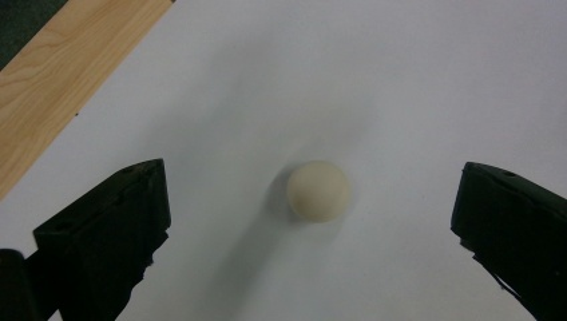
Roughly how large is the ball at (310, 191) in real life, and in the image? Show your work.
Real span ~ 3.9 cm
Opposite edges: (286, 191), (349, 191)
Span in pixels = 349 - 286 = 63 px
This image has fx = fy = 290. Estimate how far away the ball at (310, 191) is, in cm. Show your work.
Distance = focal length * real span / span in pixels = 290 * 3.9 / 63 = 18.0 cm
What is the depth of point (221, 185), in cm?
20.8
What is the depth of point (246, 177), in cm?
20.9
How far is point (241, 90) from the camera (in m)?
0.223
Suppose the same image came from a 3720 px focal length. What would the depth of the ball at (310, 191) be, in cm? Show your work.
Distance = focal length * real span / span in pixels = 3720 * 3.9 / 63 = 230.3 cm
